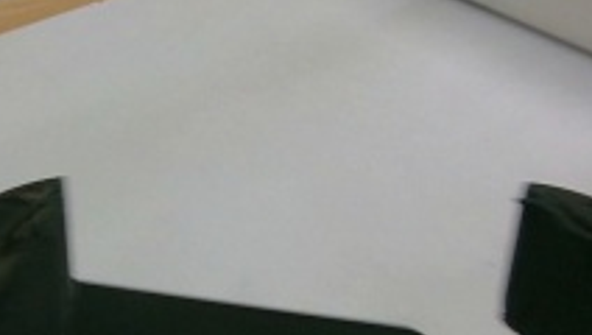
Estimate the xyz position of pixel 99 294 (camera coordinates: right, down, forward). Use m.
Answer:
(-0.070, 0.045, 0.206)

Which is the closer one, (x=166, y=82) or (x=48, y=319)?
(x=48, y=319)

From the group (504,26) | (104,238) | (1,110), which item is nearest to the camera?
(104,238)

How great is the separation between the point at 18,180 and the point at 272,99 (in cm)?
13.3

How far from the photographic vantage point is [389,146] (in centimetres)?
29.4

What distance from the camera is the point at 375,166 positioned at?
0.282 metres

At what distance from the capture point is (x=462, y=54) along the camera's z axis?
36.0cm

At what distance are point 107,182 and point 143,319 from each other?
8.6cm

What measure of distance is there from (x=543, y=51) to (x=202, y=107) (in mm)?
199

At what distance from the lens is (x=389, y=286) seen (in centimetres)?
23.0

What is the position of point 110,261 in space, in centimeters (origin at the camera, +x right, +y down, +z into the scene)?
(-7.3, 3.7, 23.1)

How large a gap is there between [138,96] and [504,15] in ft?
0.752

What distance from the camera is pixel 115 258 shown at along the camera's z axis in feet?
0.762

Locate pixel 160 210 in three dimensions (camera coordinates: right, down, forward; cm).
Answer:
(-5.8, 1.9, 25.3)

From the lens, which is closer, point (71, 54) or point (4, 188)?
point (4, 188)

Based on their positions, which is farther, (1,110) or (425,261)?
(1,110)

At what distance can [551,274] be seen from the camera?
0.301 feet

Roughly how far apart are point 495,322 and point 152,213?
14.0 cm

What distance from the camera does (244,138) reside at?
0.962ft

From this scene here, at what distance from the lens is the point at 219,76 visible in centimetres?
33.4

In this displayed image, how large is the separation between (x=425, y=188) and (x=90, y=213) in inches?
5.72

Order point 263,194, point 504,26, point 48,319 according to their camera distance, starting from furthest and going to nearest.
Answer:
1. point 504,26
2. point 263,194
3. point 48,319

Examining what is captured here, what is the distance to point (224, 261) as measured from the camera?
0.234 metres
